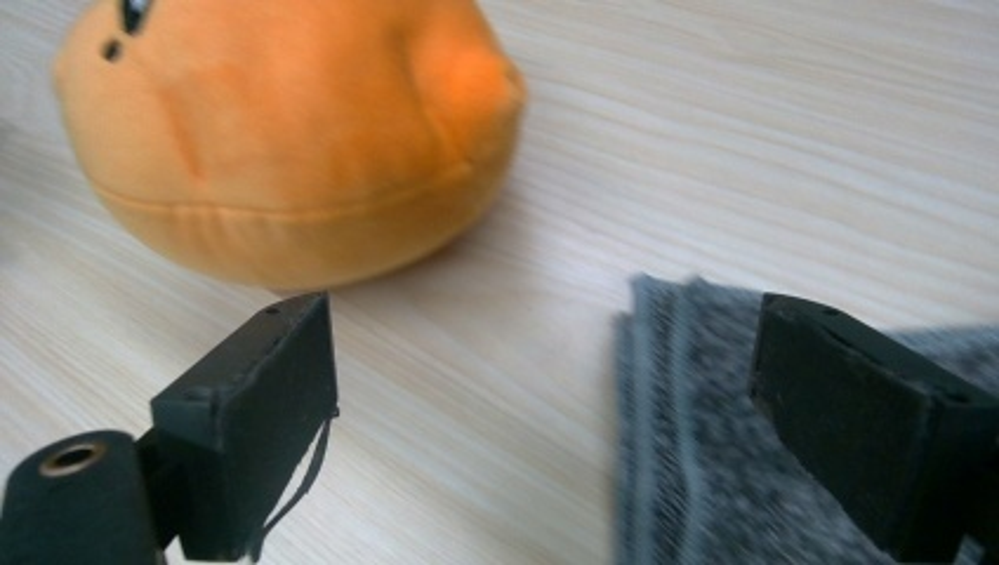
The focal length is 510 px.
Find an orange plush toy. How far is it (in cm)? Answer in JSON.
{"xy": [293, 125], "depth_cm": 13.0}
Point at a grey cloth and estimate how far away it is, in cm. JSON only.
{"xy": [722, 502], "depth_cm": 14.1}
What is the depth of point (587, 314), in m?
0.190
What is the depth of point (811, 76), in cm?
22.8
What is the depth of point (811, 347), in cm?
7.9
